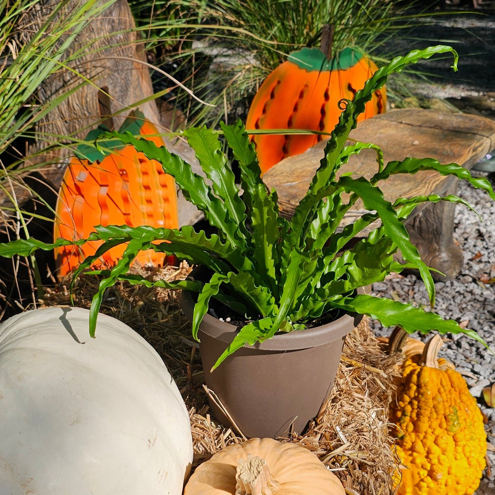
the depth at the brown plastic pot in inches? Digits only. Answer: 39.9
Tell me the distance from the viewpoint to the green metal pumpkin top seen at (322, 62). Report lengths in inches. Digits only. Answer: 66.2
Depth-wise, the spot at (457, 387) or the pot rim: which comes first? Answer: pot rim
